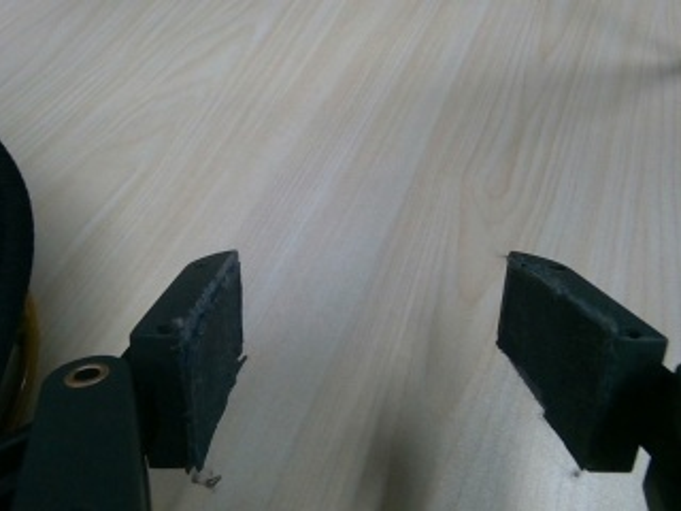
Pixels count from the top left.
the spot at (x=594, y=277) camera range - 0.168m
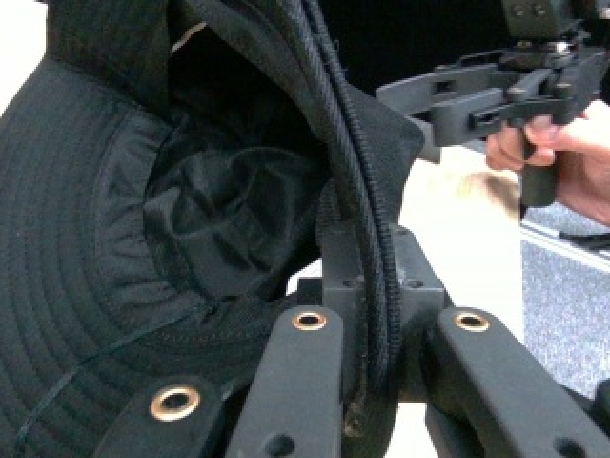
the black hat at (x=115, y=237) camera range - 0.244m
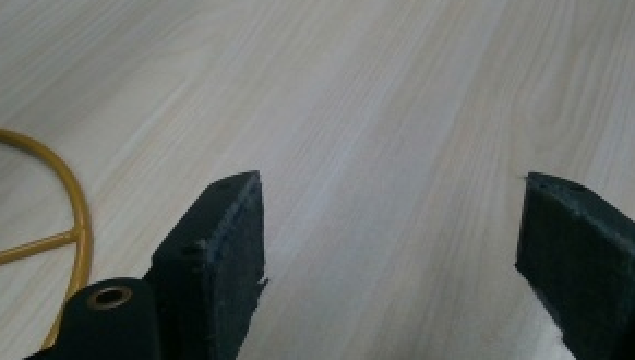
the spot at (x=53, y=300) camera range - 0.166m
